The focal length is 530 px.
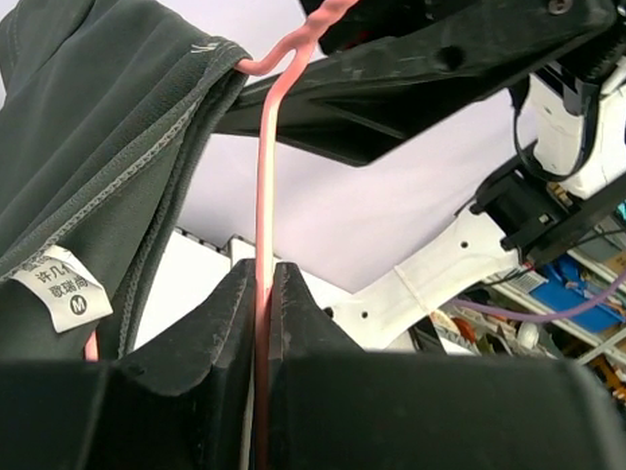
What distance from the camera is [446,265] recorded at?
0.527m

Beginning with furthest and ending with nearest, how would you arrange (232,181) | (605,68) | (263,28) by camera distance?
(232,181)
(263,28)
(605,68)

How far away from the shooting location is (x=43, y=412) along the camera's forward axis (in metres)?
0.032

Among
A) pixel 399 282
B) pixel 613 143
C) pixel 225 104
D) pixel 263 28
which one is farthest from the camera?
pixel 263 28

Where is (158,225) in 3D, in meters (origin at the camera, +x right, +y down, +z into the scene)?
(-0.049, -0.003, 0.163)

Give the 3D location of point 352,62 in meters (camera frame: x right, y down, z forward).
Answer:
(0.012, -0.054, 0.163)

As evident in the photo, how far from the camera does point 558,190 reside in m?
0.499

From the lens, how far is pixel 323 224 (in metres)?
0.841

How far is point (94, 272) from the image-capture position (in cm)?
16.2

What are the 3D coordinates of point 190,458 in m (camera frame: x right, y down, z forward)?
(-0.016, 0.028, 0.067)

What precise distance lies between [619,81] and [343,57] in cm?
21.0

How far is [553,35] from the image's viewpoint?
0.503ft

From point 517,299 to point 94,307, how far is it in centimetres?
239.7

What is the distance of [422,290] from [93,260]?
41.7 centimetres

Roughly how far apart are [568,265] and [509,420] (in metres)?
2.495

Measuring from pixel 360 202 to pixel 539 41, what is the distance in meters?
0.667

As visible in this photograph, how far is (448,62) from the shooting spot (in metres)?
0.165

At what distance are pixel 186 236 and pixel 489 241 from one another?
44.8cm

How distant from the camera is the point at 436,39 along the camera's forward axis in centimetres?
16.2

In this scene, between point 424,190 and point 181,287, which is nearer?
point 181,287

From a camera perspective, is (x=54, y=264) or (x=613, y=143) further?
(x=613, y=143)

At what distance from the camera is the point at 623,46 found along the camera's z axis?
27.4cm

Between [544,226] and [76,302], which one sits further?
[544,226]
